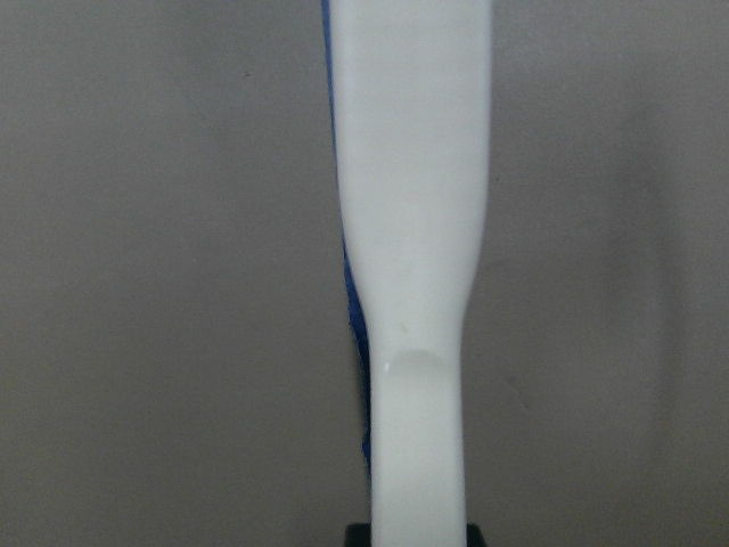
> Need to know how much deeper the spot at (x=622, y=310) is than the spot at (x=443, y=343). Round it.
by 14 centimeters
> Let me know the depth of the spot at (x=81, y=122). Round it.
Maybe 27 centimeters.
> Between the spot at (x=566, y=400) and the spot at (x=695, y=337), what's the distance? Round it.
Just about 7 centimeters.
